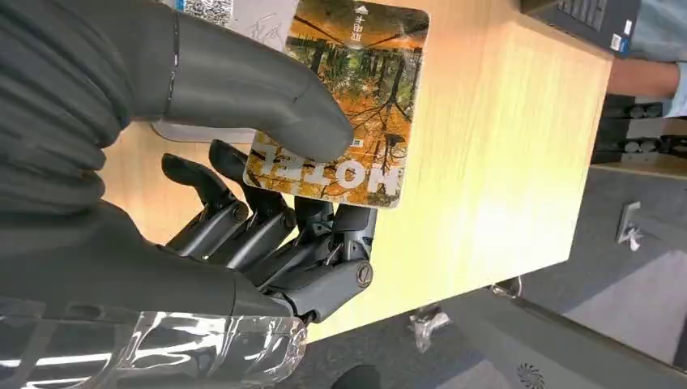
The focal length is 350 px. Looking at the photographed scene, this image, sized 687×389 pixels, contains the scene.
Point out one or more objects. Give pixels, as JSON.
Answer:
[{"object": "card", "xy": [343, 100]}]

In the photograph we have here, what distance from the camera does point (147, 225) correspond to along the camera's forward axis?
211 millimetres
